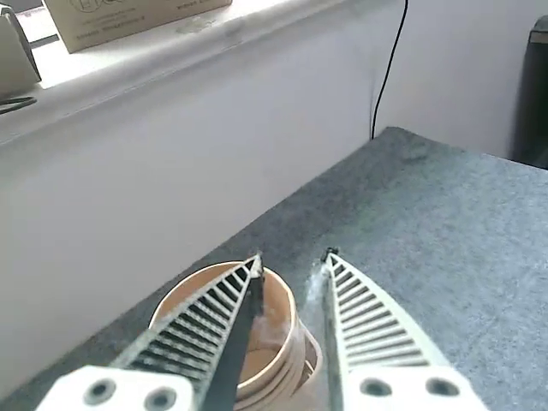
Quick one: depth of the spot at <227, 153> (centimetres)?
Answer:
48.0
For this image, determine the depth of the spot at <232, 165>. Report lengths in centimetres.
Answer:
49.2
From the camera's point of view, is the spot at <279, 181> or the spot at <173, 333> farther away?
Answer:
spot at <279, 181>
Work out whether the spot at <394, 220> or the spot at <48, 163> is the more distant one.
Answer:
spot at <394, 220>
